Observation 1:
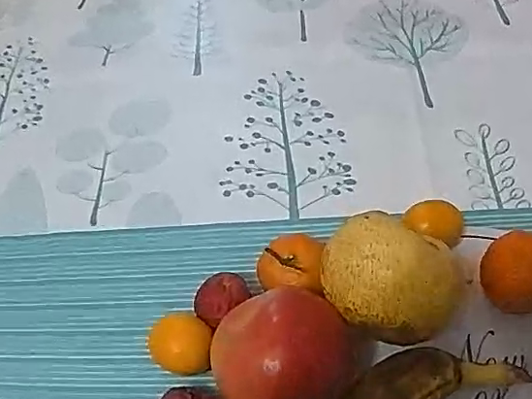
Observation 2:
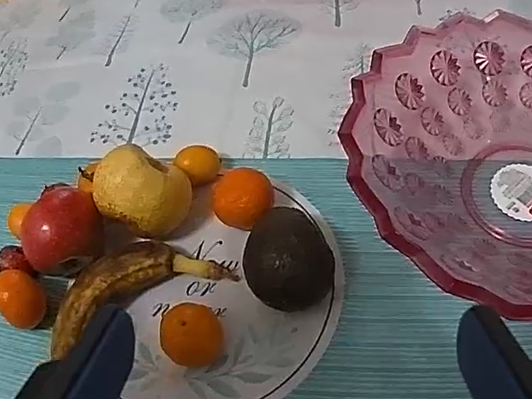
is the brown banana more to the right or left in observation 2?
left
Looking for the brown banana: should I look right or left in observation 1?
right
